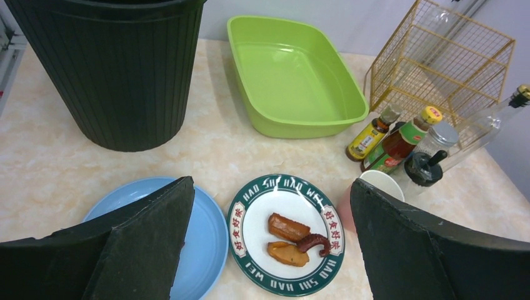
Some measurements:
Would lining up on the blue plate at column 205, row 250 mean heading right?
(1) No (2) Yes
(1) No

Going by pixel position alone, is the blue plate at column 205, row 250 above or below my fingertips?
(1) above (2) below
(2) below

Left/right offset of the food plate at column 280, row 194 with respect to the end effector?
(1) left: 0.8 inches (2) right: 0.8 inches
(2) right: 0.8 inches

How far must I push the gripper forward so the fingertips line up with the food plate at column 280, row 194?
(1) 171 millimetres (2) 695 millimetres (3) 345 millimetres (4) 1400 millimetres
(1) 171 millimetres

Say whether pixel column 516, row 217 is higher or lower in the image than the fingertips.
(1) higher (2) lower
(2) lower

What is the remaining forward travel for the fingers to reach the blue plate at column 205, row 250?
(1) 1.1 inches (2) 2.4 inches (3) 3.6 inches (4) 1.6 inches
(2) 2.4 inches

